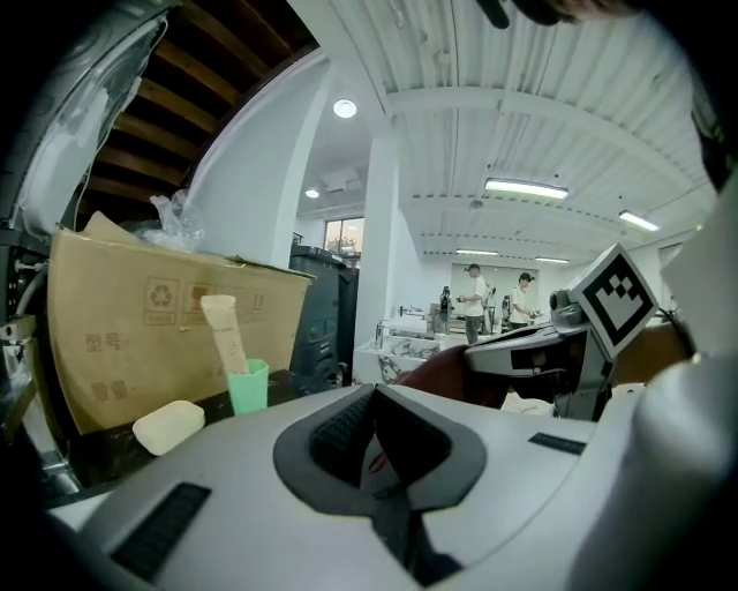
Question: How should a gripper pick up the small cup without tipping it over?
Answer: Grip its sides gently, keeping it upright

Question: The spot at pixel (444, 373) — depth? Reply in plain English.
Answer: 7.2 inches, roughly.

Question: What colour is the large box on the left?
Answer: The large box on the left is brown.

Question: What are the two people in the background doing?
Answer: Standing, apparently working with their hands

